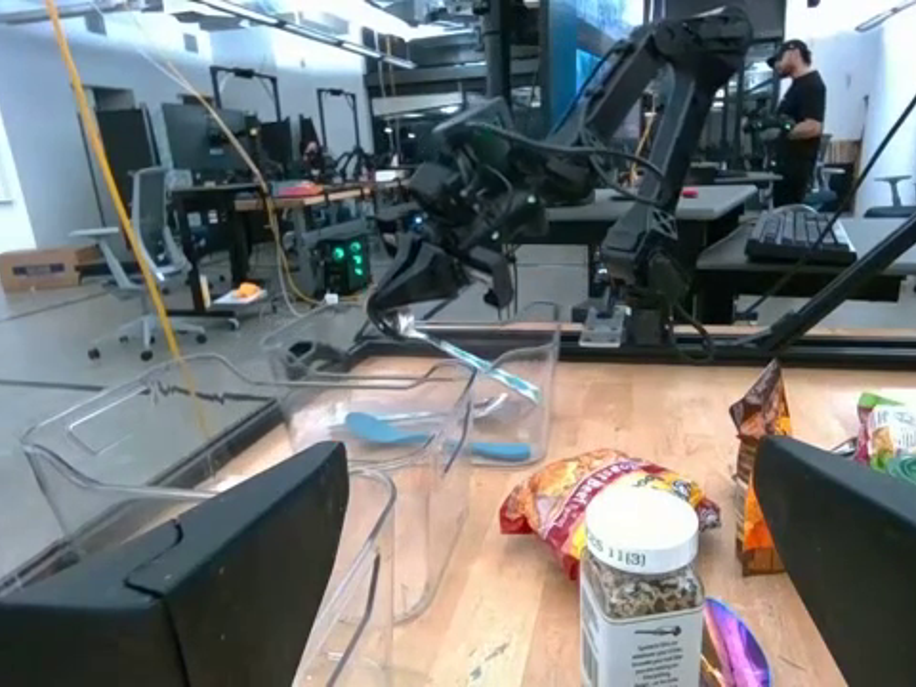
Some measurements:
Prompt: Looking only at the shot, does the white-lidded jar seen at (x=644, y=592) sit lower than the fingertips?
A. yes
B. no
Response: A

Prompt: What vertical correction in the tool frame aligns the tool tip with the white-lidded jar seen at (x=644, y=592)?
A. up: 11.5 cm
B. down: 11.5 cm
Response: B

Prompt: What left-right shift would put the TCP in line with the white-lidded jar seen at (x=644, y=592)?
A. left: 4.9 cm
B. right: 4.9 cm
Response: B

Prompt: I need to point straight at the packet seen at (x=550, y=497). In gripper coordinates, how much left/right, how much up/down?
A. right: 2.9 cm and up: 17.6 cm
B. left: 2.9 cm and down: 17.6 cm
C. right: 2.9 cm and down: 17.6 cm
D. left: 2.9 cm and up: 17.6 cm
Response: C

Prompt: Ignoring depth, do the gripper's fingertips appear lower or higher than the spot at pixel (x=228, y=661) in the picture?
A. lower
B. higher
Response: B

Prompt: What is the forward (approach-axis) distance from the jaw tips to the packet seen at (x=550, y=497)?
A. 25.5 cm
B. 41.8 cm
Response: A

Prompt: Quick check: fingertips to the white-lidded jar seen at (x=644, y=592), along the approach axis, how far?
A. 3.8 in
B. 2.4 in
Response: A

